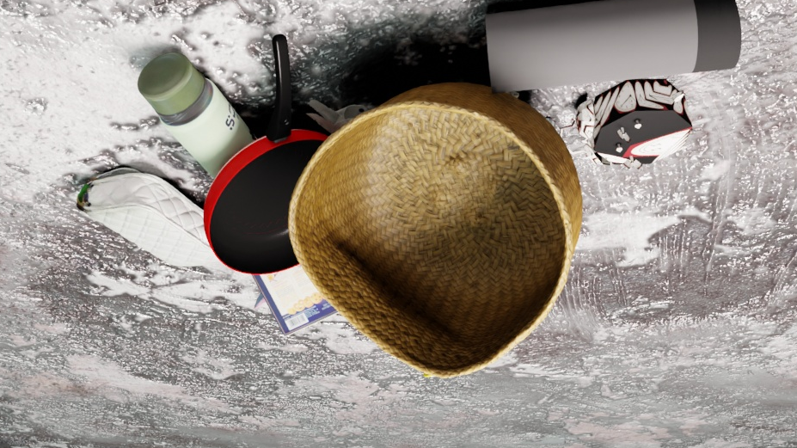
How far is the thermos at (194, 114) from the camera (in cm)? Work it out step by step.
Edges: (148, 62), (235, 154)
Physical size parallel to the image plane ≈ 15.3 cm
Apparent size = √((235 - 148)² + (154 - 62)²) = 127 px
Focal length ≈ 790 px
Distance = focal length · physical size / apparent size = 790 · 15.3 / 127 = 95.2 cm
